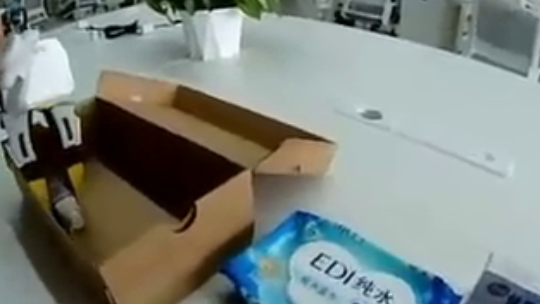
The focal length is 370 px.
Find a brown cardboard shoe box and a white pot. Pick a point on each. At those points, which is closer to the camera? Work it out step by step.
Brown cardboard shoe box: at (175, 154), depth ≈ 38.0 cm
White pot: at (213, 31), depth ≈ 80.5 cm
Comparison: 38.0 < 80.5
Answer: brown cardboard shoe box
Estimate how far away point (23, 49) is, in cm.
25.7
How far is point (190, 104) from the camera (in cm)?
57.0
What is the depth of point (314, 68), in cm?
79.1
